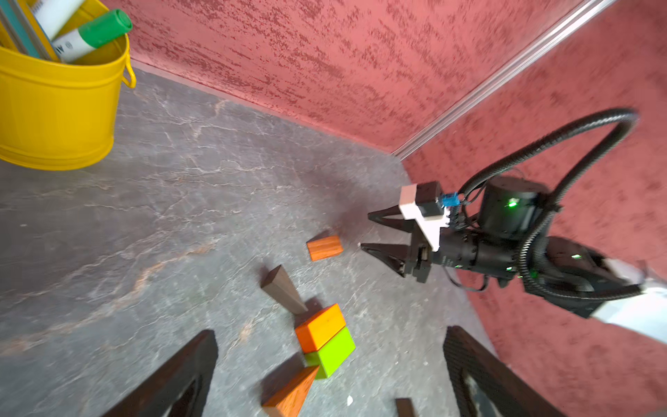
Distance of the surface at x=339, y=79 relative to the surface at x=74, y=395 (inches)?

21.4

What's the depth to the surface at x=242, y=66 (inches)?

15.9

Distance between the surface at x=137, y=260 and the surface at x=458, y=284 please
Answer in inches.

30.9

